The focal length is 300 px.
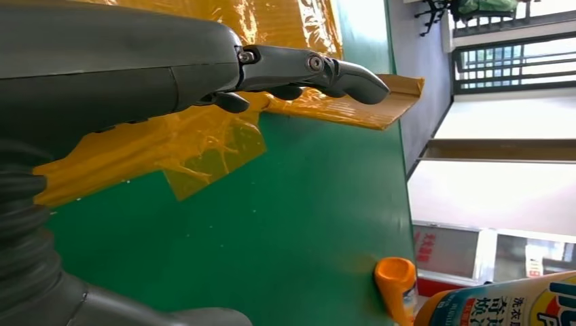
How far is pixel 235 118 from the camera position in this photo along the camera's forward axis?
31.1cm

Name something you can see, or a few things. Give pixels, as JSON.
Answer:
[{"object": "yellow plastic sheet", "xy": [169, 142]}, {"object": "green mat", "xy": [272, 231]}]
